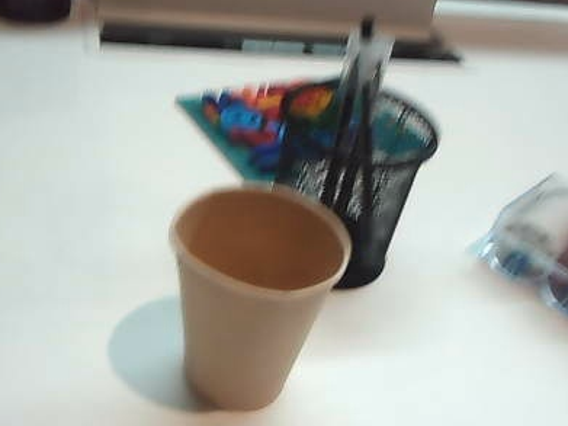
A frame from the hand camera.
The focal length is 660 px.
nearer item, pixel (429,399) vs pixel (496,185) = Pixel (429,399)
pixel (371,387) vs pixel (209,112) nearer camera = Pixel (371,387)
depth of pixel (130,384) = 318 mm
pixel (89,125) camera range = 493 mm
straight-line distance pixel (483,201) to pixel (496,185) = 31 mm
